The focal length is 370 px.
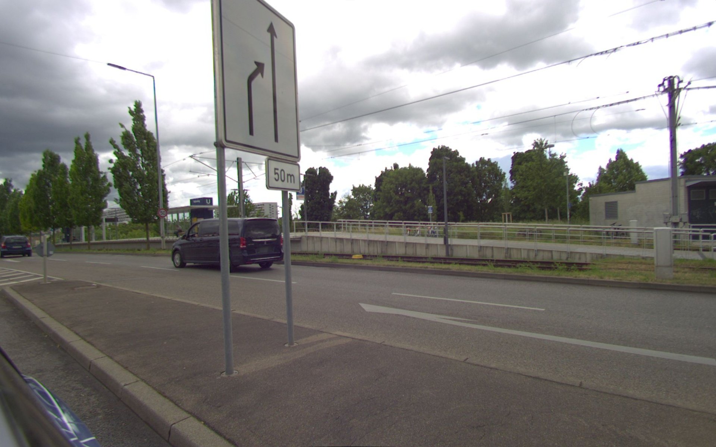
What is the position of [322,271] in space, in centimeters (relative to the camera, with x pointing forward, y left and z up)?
(1268, 103, -163)

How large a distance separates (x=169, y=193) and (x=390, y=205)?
24.1m

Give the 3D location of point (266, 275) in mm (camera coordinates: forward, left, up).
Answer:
(11915, 2738, -1647)

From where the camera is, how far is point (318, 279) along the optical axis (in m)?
10.6

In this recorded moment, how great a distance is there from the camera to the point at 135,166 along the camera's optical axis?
83.2ft

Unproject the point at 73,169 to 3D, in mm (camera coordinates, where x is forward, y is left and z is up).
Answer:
(36160, 27102, 4968)

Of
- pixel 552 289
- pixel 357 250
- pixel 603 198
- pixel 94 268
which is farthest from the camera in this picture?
pixel 603 198

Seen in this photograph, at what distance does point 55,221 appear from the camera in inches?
1516

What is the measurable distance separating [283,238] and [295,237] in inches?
19.9

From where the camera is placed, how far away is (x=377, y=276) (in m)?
11.0

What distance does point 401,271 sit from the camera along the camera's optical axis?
11.8 meters

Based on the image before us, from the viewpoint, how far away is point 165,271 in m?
13.5

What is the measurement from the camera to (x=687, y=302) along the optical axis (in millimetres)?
6563

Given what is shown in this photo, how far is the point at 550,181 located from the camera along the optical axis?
29388 mm

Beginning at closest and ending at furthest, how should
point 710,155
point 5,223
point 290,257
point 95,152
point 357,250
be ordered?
point 290,257 < point 357,250 < point 95,152 < point 710,155 < point 5,223

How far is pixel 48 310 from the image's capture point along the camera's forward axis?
6.46m

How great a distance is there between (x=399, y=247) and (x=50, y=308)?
15.3m

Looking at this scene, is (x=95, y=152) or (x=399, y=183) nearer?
(x=95, y=152)

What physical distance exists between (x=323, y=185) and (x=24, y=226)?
38226 mm

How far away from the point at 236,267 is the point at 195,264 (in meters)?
2.61

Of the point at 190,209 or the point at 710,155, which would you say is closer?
the point at 190,209

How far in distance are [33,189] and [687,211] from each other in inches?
2353

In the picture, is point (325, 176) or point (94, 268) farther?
point (325, 176)
